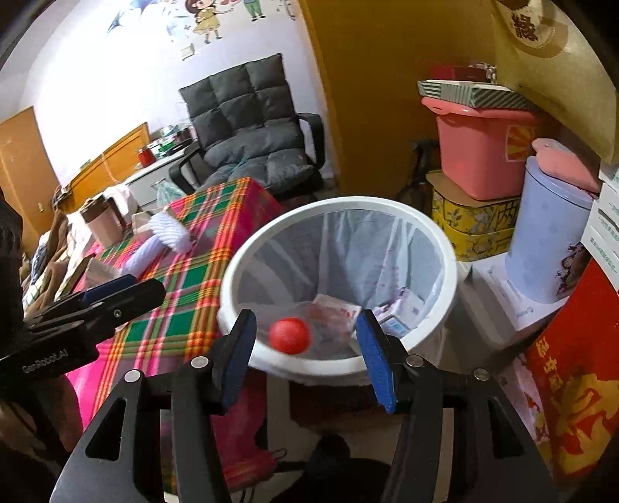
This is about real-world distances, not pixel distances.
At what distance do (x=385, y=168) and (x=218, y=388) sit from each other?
618 mm

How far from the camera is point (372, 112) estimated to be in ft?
1.539

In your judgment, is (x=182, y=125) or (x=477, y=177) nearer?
(x=477, y=177)

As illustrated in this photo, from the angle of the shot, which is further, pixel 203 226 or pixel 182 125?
pixel 182 125

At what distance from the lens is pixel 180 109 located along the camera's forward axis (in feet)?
3.297

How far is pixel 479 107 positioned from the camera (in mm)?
251

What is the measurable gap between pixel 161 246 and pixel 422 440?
1.348ft

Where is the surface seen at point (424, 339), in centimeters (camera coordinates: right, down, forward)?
(8.5, 5.8, 14.5)

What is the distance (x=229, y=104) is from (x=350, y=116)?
51.7 centimetres

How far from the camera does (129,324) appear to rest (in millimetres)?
241

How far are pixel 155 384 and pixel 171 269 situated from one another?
0.279 meters

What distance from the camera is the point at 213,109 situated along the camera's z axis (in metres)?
0.736

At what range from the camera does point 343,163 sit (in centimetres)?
56.6

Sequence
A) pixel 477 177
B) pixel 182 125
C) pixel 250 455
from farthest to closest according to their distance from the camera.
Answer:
pixel 182 125
pixel 477 177
pixel 250 455

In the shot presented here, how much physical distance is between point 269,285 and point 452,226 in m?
0.434

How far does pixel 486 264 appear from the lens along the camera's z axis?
0.429 m

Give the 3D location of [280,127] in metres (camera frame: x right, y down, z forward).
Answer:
(-0.088, -0.488, 0.808)

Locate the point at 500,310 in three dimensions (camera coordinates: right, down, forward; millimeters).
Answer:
(390, 108, 342)

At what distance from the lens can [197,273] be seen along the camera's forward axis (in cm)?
28.3

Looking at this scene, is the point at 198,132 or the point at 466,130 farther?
the point at 198,132

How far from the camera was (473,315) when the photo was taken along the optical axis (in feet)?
1.326

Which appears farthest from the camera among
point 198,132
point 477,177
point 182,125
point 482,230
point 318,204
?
point 182,125

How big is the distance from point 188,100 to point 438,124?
2.793 feet
